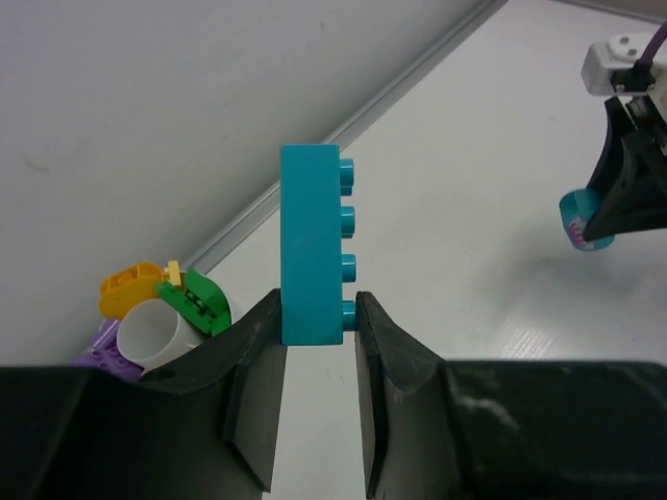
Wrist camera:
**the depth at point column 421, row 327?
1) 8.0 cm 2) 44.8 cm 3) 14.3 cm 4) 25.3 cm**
2

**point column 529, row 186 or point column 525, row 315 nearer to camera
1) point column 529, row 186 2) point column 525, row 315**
2

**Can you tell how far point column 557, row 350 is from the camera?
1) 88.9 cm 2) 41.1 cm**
2

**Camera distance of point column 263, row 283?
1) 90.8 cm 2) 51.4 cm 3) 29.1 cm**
2

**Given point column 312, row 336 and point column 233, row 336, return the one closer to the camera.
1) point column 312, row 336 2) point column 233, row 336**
2

